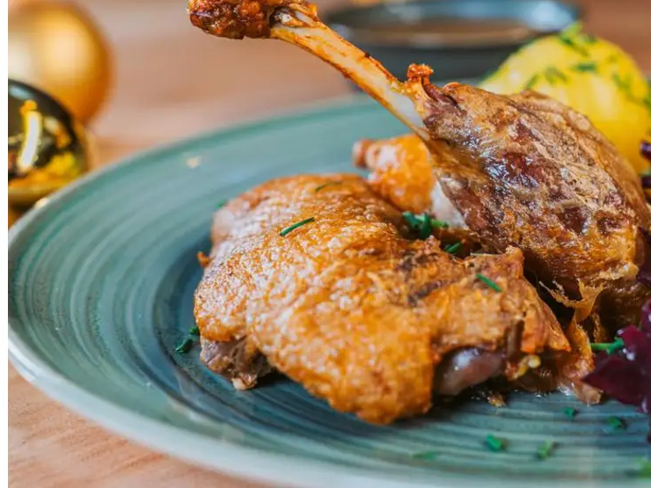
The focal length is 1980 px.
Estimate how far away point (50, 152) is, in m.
0.607
